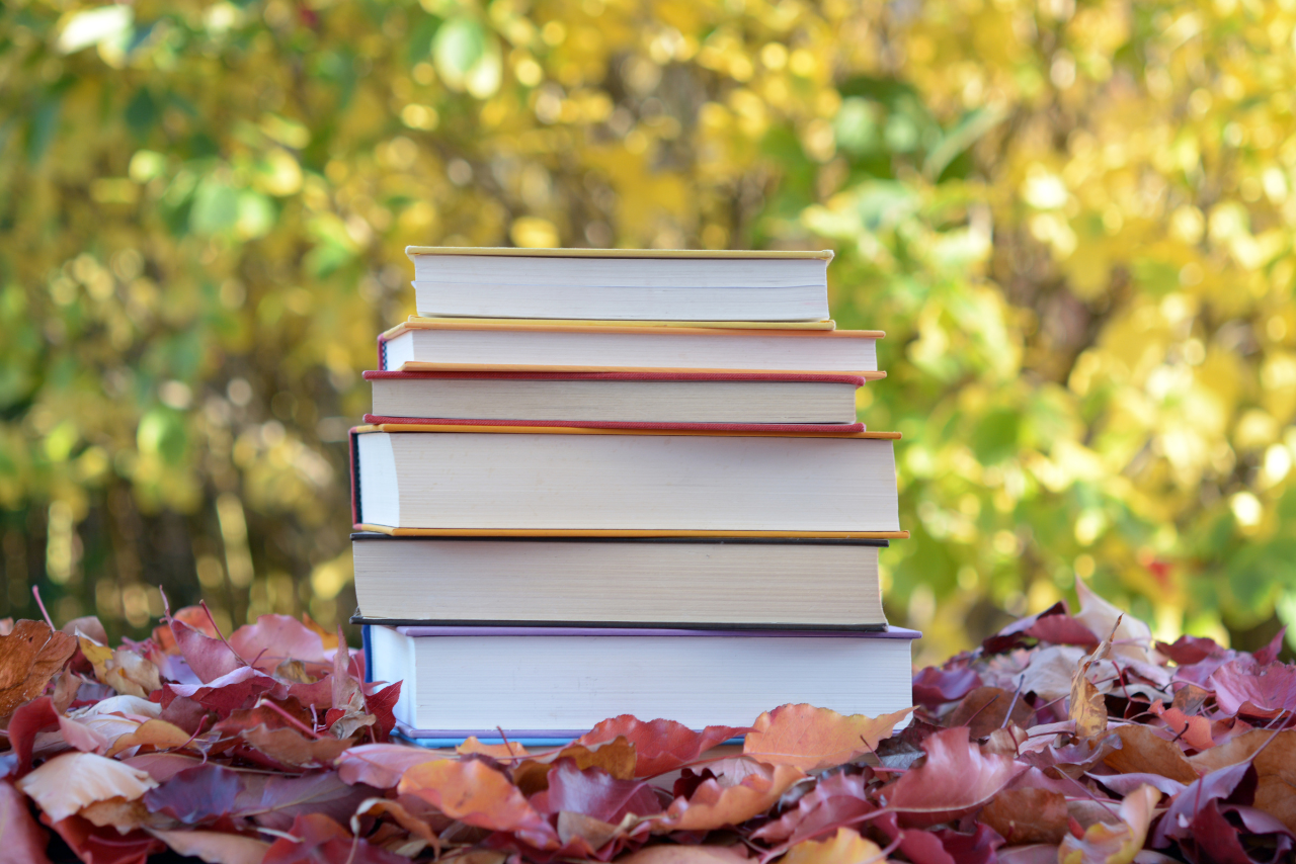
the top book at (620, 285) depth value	65.7 cm
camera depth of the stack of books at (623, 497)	63.4 cm
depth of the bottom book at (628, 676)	63.0 cm
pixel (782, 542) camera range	63.1 cm
